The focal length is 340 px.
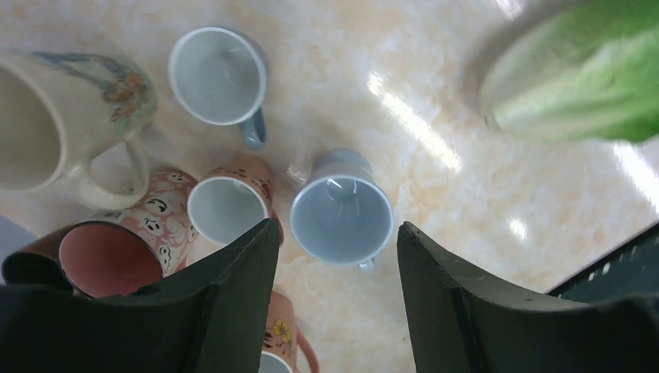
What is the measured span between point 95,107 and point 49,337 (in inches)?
10.15

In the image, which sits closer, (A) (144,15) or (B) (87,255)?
(B) (87,255)

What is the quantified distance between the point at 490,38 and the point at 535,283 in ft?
0.979

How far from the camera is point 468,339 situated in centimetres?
7.0

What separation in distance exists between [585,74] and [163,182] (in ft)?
1.223

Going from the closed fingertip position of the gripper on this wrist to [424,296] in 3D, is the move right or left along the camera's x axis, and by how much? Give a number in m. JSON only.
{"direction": "right", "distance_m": 0.028}

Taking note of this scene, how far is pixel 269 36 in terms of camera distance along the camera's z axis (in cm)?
30.9

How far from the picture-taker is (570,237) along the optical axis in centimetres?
38.8

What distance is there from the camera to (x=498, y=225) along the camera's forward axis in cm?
38.3

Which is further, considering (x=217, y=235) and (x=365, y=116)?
(x=365, y=116)

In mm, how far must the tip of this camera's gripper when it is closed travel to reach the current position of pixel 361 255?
143

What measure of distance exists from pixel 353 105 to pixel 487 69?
0.431 feet

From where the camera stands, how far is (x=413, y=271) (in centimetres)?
11.9

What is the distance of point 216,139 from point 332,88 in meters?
0.131

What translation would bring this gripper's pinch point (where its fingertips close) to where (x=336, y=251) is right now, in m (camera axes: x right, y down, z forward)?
(0.001, 0.037, 0.144)

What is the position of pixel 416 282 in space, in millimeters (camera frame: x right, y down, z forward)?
(27, 32, 114)

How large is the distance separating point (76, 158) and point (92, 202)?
0.118 ft

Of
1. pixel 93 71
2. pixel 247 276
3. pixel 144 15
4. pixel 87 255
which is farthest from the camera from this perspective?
pixel 144 15

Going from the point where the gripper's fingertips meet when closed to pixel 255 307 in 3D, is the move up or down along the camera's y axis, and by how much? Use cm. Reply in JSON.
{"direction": "down", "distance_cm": 2.0}

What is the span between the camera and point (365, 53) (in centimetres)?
31.3

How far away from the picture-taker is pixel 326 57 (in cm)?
31.5

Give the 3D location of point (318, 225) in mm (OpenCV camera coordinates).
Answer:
(-15, 36, 306)

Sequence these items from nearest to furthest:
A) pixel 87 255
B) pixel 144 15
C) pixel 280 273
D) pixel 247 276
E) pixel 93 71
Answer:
pixel 247 276 < pixel 93 71 < pixel 87 255 < pixel 144 15 < pixel 280 273

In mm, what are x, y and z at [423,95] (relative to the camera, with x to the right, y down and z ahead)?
(86, -88, 327)

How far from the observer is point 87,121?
0.228m

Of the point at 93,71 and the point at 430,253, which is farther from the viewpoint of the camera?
the point at 93,71

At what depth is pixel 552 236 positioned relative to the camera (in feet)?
1.271
